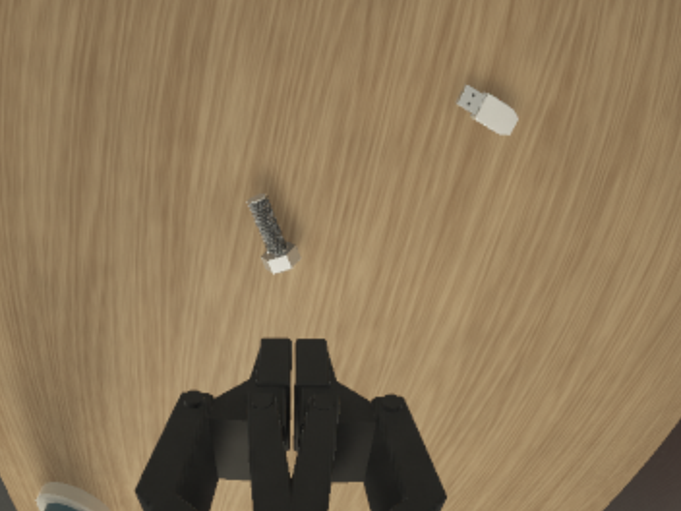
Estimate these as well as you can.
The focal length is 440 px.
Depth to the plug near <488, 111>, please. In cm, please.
Around 21.8 centimeters.
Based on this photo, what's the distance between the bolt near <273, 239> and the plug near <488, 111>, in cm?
Around 13.5 centimeters.
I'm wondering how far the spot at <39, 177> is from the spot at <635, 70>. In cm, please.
Around 37.6 centimeters.
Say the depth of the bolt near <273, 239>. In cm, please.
Around 23.6 centimeters.
